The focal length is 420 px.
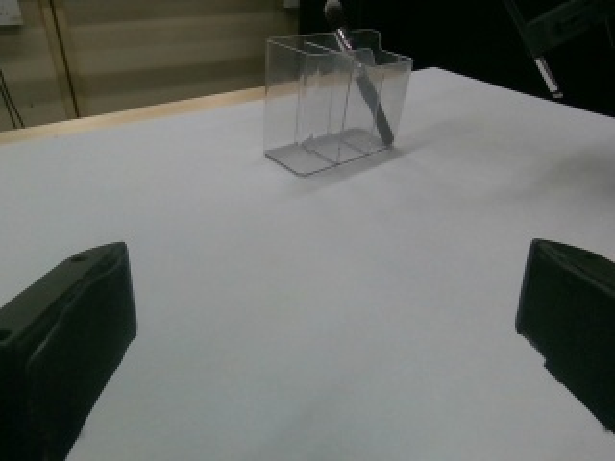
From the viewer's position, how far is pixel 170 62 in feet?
4.851

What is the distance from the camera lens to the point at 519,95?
61.8 centimetres

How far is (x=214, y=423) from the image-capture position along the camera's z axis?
170 millimetres

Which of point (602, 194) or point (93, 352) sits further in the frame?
point (602, 194)

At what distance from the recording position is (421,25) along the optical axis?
46.50 inches

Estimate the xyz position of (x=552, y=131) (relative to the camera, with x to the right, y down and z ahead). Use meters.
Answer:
(0.287, -0.116, 0.503)

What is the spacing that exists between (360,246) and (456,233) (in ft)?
0.251

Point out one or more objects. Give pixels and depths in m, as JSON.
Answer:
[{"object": "organizer", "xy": [310, 106], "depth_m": 0.323}]

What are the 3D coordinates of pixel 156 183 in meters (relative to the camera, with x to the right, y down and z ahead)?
(-0.121, -0.038, 0.325)

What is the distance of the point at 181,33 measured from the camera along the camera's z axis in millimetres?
1457

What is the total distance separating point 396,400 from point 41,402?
161 millimetres

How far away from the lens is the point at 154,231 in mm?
274

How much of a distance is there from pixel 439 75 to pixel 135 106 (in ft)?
3.856

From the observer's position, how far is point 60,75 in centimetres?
126.4

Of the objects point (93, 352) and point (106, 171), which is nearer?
point (93, 352)

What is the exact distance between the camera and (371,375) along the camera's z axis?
19.9 centimetres

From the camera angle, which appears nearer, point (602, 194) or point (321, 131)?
point (321, 131)

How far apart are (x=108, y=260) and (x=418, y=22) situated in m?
1.310
